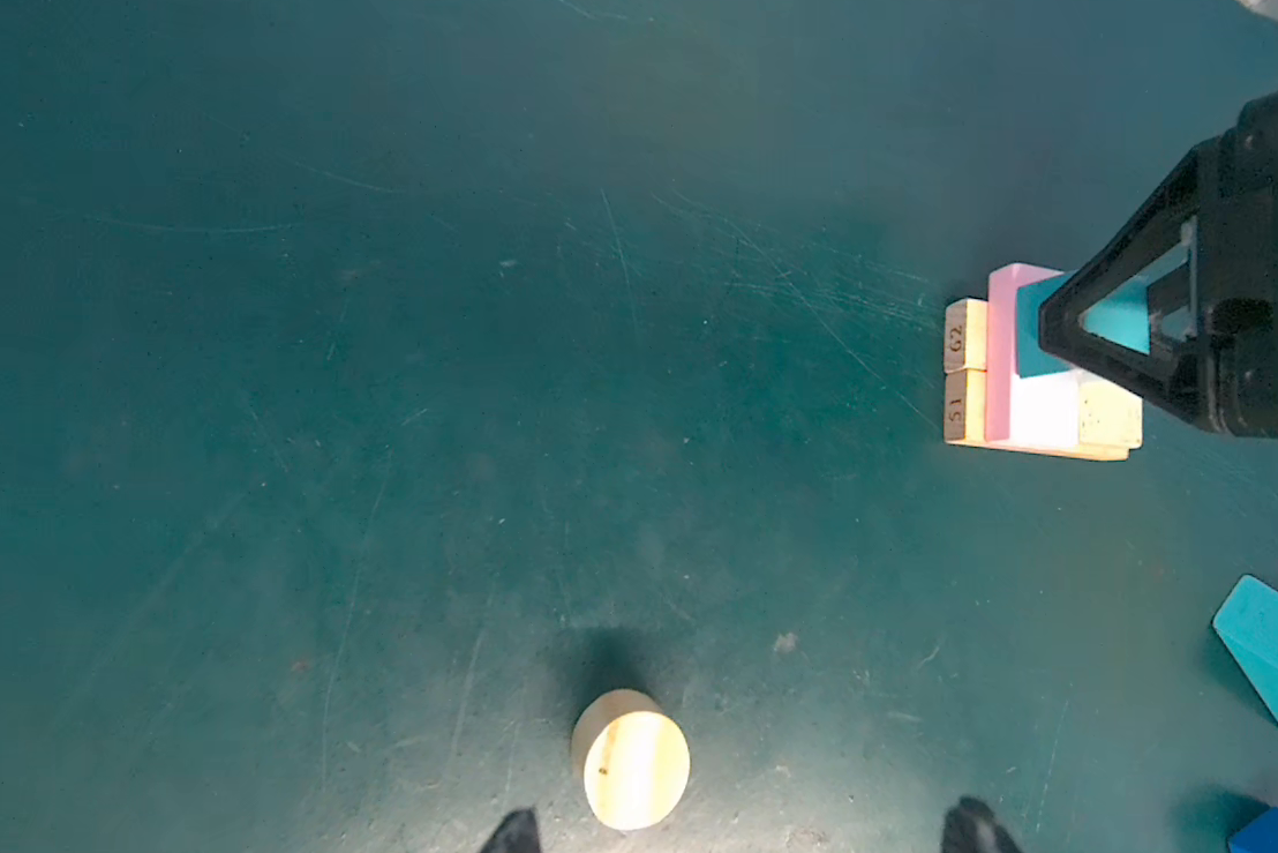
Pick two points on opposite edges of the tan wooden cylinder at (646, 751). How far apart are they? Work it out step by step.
Real size: about 3.0 cm
Edges: (580, 779), (685, 736)
Size in pixels = sqrt((685 - 580)^2 + (779 - 736)^2) = 113 px
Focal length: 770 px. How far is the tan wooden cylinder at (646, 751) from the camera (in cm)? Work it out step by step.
Depth = focal length * real size / size in pixels = 770 * 3.0 / 113 = 20.4 cm
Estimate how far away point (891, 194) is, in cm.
29.5
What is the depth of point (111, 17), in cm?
21.9
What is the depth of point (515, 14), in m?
0.255
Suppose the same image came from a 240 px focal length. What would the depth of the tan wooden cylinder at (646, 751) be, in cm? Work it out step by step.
Depth = focal length * real size / size in pixels = 240 * 3.0 / 113 = 6.4 cm
